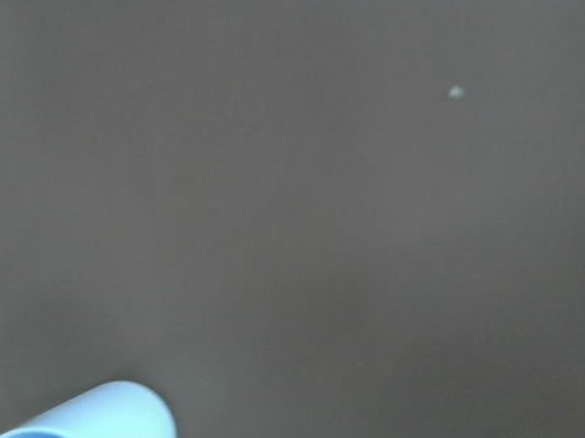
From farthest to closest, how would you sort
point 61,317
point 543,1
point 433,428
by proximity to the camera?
point 61,317, point 433,428, point 543,1

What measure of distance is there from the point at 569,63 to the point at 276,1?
138 mm

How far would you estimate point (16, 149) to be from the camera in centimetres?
32.0

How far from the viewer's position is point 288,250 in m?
0.304

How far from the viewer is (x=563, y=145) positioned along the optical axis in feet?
0.924

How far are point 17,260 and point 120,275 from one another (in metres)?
0.060

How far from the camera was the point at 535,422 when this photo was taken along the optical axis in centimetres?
29.6

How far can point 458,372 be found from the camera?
29.9 centimetres

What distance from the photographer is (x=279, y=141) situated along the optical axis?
299 millimetres

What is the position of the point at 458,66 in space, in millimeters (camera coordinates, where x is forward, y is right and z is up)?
(284, 77, 71)

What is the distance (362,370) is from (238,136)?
130 millimetres

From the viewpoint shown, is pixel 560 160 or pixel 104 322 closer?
pixel 560 160

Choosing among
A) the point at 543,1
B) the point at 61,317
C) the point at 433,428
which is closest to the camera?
the point at 543,1

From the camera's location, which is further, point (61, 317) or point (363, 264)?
point (61, 317)

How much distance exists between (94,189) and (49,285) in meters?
0.058

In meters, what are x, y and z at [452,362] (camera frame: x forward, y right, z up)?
(0.299, 0.076, -0.068)

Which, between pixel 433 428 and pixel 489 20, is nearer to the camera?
pixel 489 20

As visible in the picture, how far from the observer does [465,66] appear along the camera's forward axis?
28.4cm

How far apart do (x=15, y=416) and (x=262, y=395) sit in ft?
0.460

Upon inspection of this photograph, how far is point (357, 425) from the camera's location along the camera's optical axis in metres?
0.308

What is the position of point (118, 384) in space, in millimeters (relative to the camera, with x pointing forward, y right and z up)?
(311, -88, -84)

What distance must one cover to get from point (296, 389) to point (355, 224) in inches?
3.47

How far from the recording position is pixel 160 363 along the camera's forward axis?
0.320 meters
